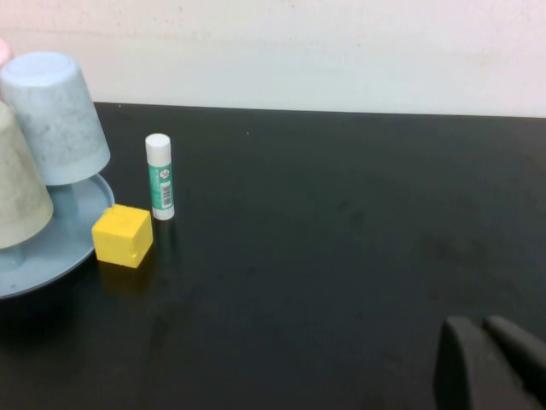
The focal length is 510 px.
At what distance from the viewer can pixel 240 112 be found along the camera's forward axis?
23.61 inches

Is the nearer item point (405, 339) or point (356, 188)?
point (405, 339)

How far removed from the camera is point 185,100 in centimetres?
61.8

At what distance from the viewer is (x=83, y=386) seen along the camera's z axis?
0.329m

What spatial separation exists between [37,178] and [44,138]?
0.028 metres

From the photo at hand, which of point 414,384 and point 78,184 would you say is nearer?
point 414,384

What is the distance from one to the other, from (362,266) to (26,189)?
26.0cm

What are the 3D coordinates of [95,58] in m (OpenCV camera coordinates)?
(-0.190, -0.171, 0.578)

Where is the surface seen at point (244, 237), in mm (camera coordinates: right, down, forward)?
(-19, 22, 444)

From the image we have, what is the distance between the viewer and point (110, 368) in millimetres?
340

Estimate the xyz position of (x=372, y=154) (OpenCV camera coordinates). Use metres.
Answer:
(0.115, -0.062, 0.558)

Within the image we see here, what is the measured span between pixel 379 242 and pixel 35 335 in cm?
28.1

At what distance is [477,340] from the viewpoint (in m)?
0.102

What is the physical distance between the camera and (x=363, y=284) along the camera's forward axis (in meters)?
0.414

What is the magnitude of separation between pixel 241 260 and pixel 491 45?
399mm

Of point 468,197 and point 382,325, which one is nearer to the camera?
point 382,325

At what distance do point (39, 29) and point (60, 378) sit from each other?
0.386 meters

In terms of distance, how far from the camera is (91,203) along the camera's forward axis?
45.3cm

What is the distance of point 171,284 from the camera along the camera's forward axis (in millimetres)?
397

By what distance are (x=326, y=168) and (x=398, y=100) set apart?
171mm

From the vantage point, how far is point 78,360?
0.343m
